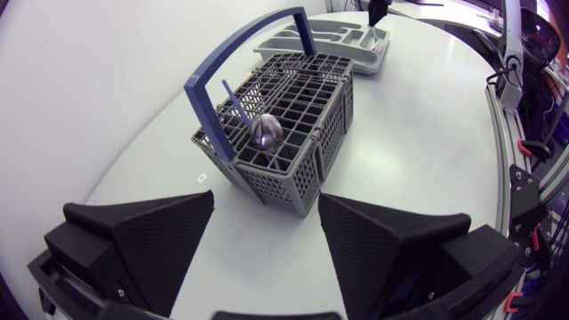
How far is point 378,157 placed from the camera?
288 millimetres

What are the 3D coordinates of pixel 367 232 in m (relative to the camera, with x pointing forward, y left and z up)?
(0.055, -0.029, -0.028)

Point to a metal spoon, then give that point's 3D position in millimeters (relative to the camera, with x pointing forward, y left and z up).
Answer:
(265, 130), at (185, 10, 14)

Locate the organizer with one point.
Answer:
(298, 40)

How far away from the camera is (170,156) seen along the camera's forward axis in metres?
0.426

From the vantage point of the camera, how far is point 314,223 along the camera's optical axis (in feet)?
0.831

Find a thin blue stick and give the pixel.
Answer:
(240, 110)

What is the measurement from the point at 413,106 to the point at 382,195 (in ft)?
0.694

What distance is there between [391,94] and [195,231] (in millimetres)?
426

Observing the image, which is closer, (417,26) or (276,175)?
(276,175)

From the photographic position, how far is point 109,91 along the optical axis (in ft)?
1.419

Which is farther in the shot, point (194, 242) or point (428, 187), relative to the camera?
point (428, 187)

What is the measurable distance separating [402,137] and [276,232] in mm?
256

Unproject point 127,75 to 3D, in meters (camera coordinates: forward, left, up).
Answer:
(0.466, 0.454, 0.214)

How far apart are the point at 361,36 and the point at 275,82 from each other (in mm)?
436

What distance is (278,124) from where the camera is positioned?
18.8 cm

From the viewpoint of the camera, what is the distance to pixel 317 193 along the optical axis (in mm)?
269

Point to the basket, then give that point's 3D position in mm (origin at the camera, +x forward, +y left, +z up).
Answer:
(289,133), at (200, -13, 11)

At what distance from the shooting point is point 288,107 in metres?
0.228

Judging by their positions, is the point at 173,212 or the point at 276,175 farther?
the point at 276,175

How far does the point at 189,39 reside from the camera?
1.948 ft
